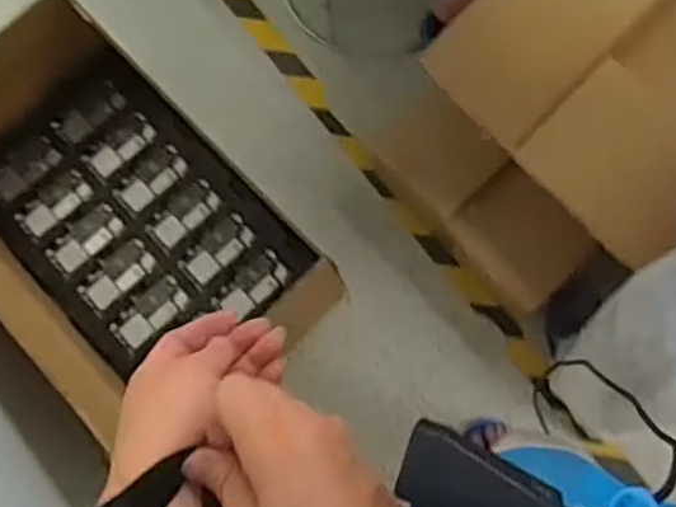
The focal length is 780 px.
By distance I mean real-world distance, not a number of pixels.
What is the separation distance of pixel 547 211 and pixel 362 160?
43.9cm

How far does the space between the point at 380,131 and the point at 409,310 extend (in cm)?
31.9

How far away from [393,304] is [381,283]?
0.041 m

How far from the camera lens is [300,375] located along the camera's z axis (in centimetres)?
141.7

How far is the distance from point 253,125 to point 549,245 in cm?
65.0

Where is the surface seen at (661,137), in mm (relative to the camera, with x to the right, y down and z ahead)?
(439, -156, 1019)

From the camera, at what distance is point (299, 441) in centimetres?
35.6

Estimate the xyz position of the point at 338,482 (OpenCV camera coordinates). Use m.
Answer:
(0.001, 0.099, 0.354)

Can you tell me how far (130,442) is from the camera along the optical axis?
1.287 feet

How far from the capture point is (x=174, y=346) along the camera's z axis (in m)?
0.471

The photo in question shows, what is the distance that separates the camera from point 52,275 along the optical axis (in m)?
1.296

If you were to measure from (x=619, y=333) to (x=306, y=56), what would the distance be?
77.6cm

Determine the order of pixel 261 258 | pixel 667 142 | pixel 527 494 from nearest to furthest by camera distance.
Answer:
pixel 527 494
pixel 667 142
pixel 261 258

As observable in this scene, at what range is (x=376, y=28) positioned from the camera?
4.643ft

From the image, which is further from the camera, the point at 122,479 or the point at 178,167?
the point at 178,167

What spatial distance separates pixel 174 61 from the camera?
1524 millimetres

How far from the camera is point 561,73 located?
0.966 meters

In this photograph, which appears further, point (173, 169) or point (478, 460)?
point (173, 169)

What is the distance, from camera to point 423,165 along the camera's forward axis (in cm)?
127.6

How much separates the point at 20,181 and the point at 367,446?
0.733 m

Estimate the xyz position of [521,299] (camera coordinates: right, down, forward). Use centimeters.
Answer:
(27.4, 6.7, 115.7)

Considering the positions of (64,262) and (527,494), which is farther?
(64,262)

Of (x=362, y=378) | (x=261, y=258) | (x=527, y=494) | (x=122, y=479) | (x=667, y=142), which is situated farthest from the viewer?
(x=362, y=378)
